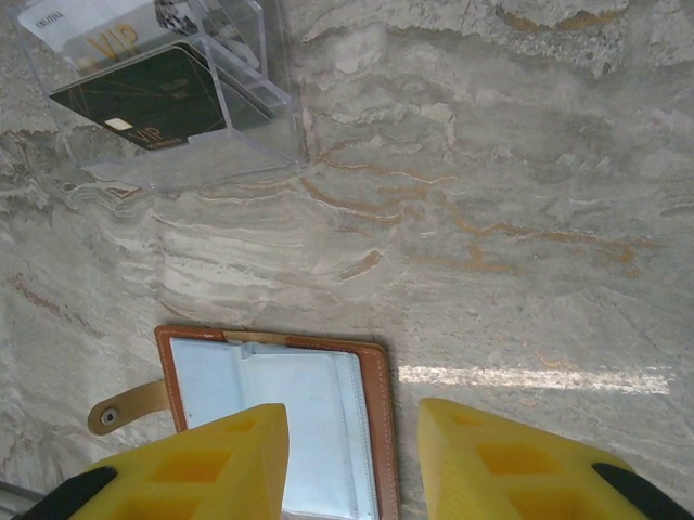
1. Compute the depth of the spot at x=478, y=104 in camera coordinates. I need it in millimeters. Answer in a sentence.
From the viewpoint of this photo, the spot at x=478, y=104 is 158 mm away.
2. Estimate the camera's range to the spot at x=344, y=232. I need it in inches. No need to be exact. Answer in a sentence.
Along the camera's viewing axis, the spot at x=344, y=232 is 8 in out.
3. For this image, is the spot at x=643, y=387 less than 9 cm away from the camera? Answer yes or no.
no
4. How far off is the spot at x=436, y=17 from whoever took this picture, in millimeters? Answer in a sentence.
In this image, the depth of the spot at x=436, y=17 is roughly 158 mm.
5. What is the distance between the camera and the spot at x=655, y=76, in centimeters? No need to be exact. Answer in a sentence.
Along the camera's viewing axis, the spot at x=655, y=76 is 13 cm out.
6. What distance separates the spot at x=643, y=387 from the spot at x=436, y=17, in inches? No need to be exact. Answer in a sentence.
Going straight from the spot at x=643, y=387 to the spot at x=436, y=17 covers 6 in.
